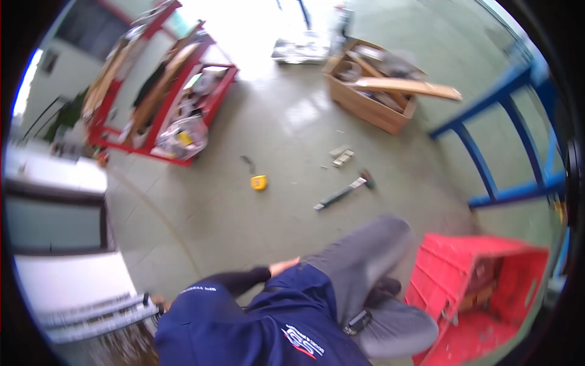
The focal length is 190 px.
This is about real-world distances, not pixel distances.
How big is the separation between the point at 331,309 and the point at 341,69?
0.902 meters

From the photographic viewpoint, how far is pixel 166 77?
57.3 cm

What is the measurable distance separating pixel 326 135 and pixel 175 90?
72.8cm

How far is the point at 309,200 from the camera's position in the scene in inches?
33.20

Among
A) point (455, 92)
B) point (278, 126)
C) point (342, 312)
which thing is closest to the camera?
point (342, 312)

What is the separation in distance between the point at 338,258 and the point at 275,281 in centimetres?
18.5

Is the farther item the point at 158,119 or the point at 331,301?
the point at 158,119

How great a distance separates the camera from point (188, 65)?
0.613 meters

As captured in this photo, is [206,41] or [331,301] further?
[206,41]

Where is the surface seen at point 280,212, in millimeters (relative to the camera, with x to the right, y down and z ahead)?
(-61, 130, 874)

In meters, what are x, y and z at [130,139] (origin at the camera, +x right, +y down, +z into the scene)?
(-0.729, -0.200, 0.586)

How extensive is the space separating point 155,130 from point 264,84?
64.5cm

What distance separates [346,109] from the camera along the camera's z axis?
81.3 centimetres

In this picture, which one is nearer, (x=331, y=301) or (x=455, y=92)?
(x=331, y=301)

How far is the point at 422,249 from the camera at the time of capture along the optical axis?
2.188 feet

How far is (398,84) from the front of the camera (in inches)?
24.47

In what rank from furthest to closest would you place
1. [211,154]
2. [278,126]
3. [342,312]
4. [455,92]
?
[211,154] > [278,126] > [455,92] > [342,312]

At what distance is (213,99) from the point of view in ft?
3.006

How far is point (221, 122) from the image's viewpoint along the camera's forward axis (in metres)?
0.990

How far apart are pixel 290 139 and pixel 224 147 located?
37.6 centimetres

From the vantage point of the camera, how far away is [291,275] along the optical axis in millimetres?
474

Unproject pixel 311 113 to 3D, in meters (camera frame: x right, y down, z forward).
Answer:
(0.087, -0.340, 0.863)

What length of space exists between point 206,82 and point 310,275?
44.62 inches
